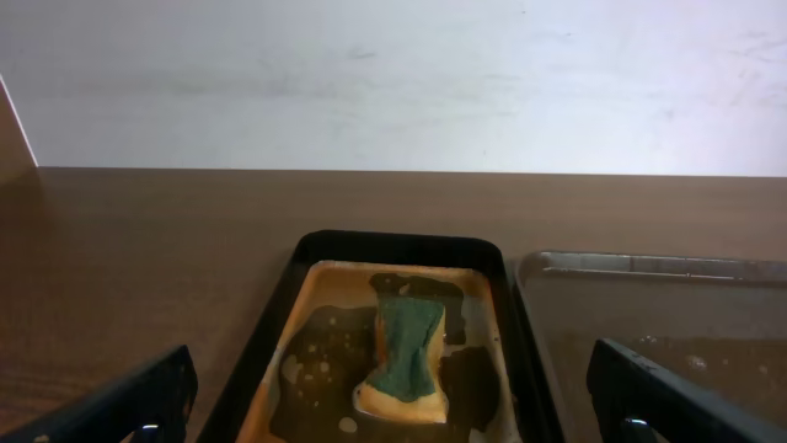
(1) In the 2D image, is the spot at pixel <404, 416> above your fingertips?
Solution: no
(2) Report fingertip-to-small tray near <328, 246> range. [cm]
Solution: around 31.3 cm
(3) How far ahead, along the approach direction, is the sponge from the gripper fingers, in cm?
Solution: around 11.3 cm
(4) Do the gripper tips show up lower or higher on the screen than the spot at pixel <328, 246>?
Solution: lower
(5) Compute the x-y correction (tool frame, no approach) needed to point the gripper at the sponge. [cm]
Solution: 0.5 cm right, then 14.3 cm down
